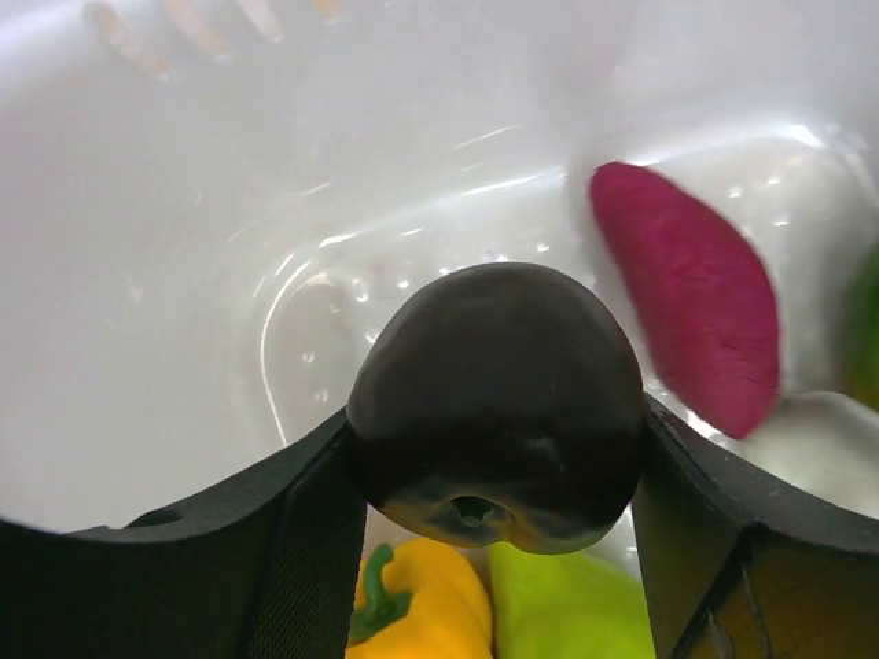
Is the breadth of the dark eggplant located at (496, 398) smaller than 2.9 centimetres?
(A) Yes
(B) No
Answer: (B) No
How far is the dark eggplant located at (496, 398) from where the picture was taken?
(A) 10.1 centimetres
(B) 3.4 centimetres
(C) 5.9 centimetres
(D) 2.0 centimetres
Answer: (A) 10.1 centimetres
